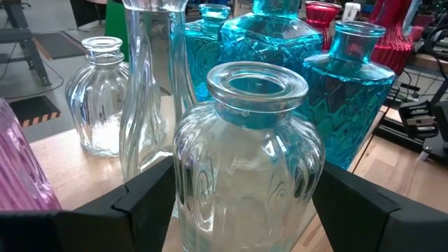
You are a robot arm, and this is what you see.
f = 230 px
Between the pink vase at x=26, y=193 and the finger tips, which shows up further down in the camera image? the pink vase at x=26, y=193
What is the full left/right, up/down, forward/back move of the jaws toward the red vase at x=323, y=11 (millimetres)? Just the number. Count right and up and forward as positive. (90, 89, 162)
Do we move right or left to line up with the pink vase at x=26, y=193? left
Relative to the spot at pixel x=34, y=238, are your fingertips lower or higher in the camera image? higher
